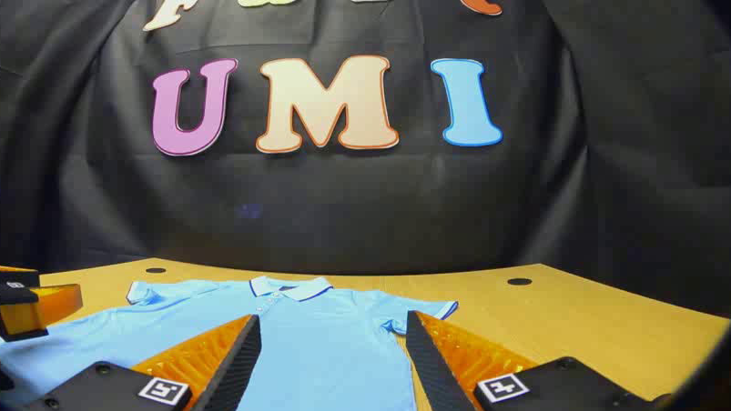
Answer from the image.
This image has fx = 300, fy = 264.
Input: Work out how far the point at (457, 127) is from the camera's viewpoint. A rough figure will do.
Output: ~70 cm
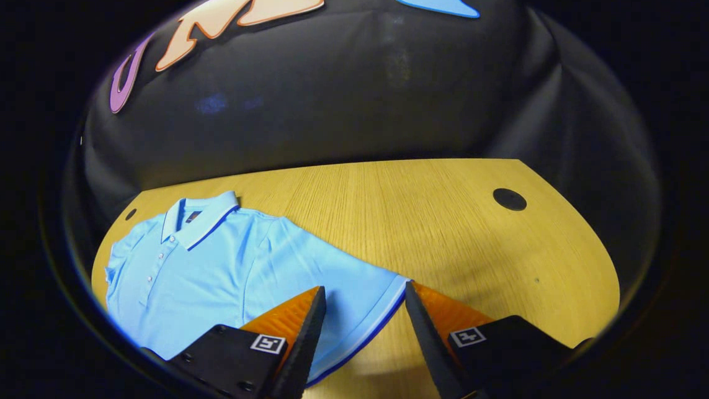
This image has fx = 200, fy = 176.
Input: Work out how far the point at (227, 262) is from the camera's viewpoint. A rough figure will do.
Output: ~18 cm
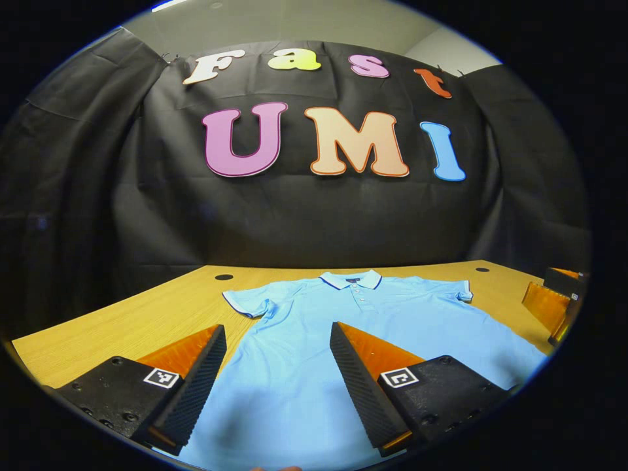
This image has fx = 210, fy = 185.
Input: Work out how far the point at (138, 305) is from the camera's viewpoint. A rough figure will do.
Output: ~28 cm
